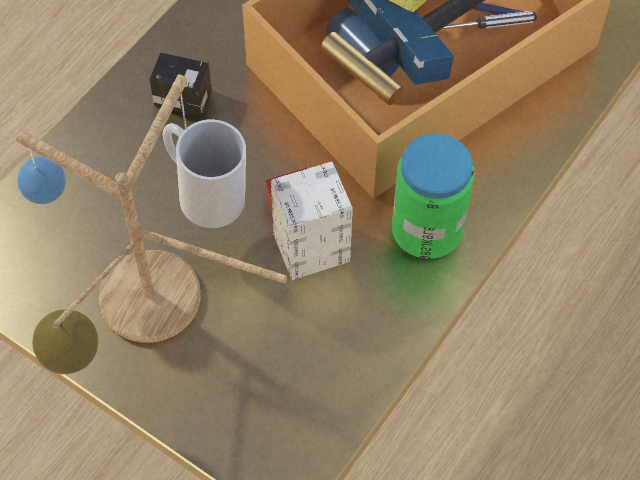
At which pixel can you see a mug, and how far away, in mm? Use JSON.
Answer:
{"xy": [209, 159], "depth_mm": 1485}

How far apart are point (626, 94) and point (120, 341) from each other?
59.27 inches

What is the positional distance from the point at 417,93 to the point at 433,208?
10.64 inches

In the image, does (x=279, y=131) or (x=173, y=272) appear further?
(x=279, y=131)

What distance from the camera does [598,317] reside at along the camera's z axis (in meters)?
2.408

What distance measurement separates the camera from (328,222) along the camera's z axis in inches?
56.98

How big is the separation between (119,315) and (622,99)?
1.484 meters

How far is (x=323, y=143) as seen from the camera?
1624 mm

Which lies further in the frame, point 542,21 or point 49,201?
point 542,21

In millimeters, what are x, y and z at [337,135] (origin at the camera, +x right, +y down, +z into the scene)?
(21, -126, 1572)

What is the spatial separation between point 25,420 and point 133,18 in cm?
91.8

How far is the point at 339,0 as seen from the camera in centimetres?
171.1

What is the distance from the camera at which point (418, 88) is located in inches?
65.76

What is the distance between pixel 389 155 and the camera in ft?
5.022

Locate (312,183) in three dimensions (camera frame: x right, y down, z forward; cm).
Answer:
(-0.8, -6.3, 145.4)

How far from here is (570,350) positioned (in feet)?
7.789

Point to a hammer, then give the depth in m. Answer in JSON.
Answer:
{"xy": [388, 51], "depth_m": 1.547}

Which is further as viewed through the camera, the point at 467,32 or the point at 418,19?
the point at 467,32

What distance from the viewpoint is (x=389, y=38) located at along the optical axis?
1.566 metres
